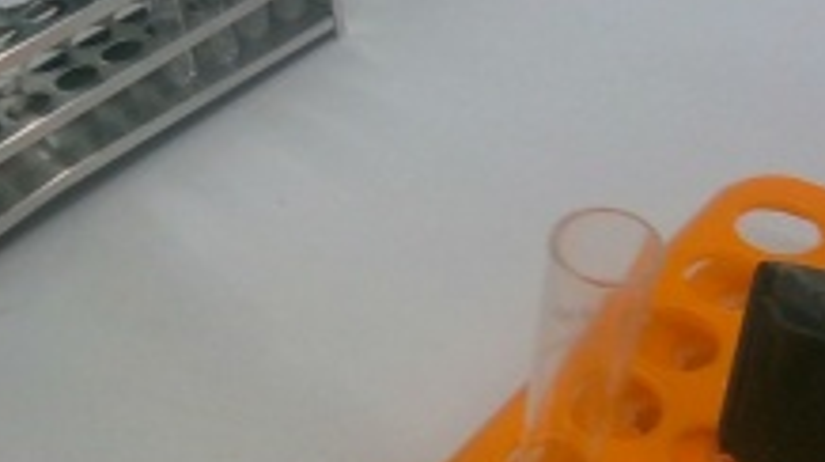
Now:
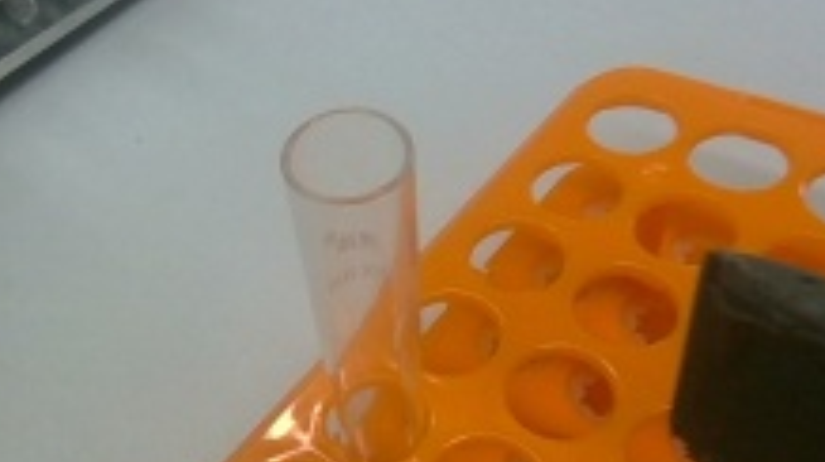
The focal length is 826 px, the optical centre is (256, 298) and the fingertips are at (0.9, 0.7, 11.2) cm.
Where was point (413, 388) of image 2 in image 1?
[588, 448]
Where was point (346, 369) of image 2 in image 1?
[530, 426]
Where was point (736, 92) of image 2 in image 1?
out of view
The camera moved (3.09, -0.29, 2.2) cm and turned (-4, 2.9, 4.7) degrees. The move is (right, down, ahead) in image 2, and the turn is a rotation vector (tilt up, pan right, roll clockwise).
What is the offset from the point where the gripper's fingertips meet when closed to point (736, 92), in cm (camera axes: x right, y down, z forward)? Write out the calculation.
Same point in image 1: out of view, so can't triangulate
Depth: about 17.5 cm
Right of the camera = (x - centre x) * depth / focal length = (736 - 256) * 17.5 / 826 = 10.2 cm
Down from the camera = (y - centre y) * depth / focal length = (92 - 298) * 17.5 / 826 = -4.4 cm
Offset = (right, down, depth) - fingertips = (10.2, -4.4, 17.5) - (0.9, 0.7, 11.2) = (9.3, -5.1, 6.3) cm
Is that point where the fingertips would close? no
